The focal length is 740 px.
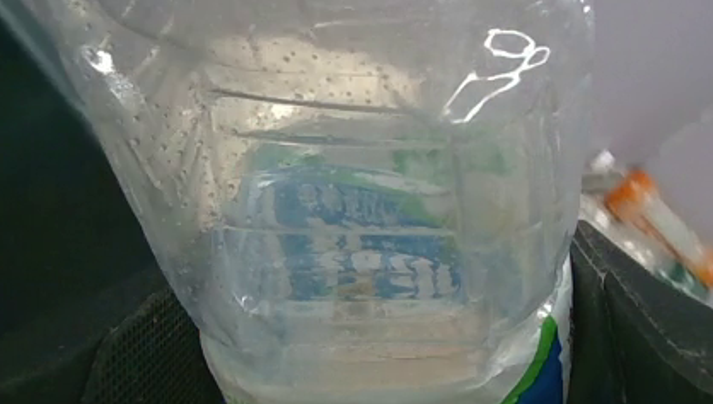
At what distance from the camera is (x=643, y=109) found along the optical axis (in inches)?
34.50

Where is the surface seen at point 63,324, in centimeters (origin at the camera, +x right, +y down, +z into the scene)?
(-3.5, 1.4, 9.4)

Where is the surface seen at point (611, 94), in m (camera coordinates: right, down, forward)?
(0.289, -0.121, 0.804)

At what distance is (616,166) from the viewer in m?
0.976

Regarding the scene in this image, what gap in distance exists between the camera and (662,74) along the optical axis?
809mm

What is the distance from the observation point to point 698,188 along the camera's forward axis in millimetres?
986

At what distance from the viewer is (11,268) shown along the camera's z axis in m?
0.291

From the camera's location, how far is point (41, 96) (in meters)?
0.247

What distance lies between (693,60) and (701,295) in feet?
0.942

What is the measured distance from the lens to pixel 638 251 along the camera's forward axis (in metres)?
0.907

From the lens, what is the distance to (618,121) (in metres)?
0.887

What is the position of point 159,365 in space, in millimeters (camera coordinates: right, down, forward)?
(-26, 21, 103)

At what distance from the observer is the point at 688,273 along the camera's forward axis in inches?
34.89
